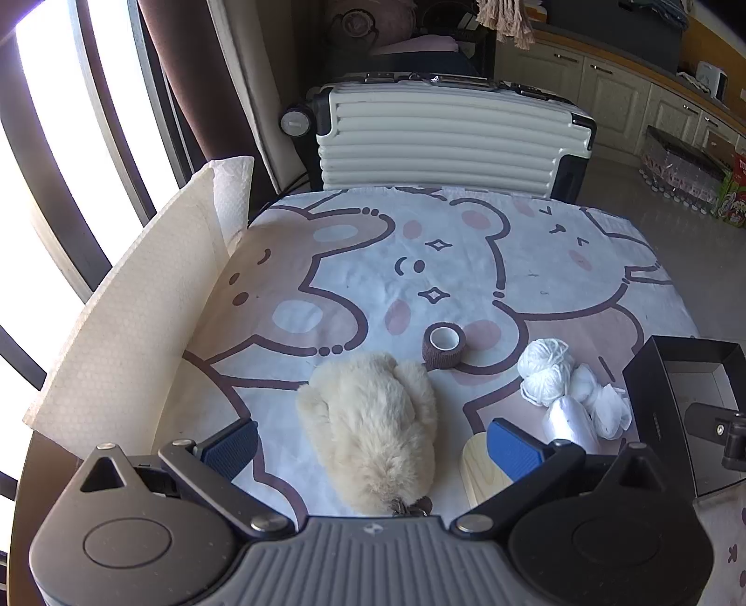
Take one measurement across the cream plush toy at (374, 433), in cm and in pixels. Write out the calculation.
True size ≈ 10.6 cm
Edges: (306, 435), (437, 432)
Size in pixels = √((437 - 306)² + (435 - 432)²) = 131 px
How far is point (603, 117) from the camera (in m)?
1.00
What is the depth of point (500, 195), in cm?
54.1
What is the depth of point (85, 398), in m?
0.23
